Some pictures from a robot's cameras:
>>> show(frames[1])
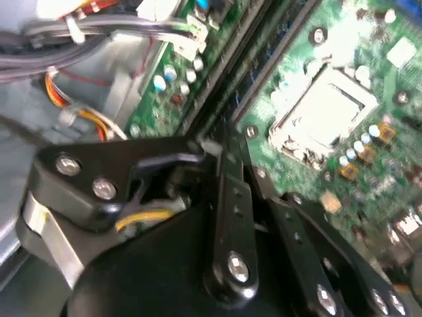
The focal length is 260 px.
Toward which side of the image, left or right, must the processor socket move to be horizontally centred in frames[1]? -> left
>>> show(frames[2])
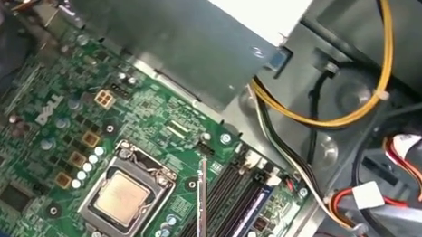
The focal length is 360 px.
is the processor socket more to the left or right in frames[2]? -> left
